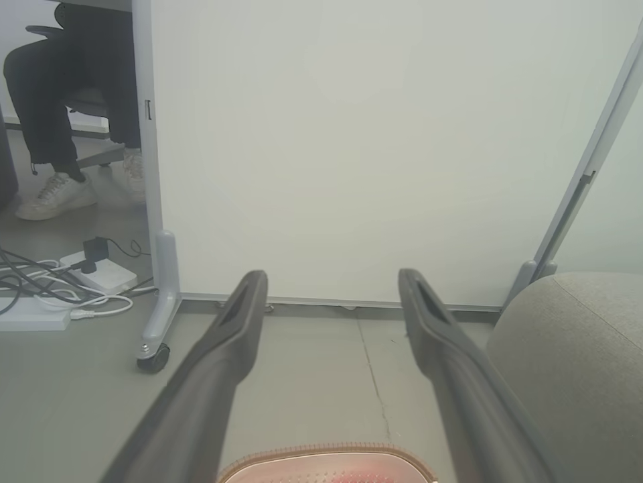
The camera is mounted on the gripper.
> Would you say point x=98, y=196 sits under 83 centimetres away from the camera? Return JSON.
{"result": false}
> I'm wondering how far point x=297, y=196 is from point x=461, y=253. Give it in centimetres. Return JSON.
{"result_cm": 45.0}
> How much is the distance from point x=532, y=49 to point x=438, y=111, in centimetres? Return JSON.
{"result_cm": 21.8}
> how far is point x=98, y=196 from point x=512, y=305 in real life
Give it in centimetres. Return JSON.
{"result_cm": 152.5}
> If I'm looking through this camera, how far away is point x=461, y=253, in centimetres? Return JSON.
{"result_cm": 83.2}
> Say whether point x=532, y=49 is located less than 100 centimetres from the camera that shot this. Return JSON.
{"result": true}
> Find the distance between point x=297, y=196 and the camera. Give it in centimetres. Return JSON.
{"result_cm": 69.8}
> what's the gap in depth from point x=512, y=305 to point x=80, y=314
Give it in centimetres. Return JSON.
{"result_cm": 12.9}
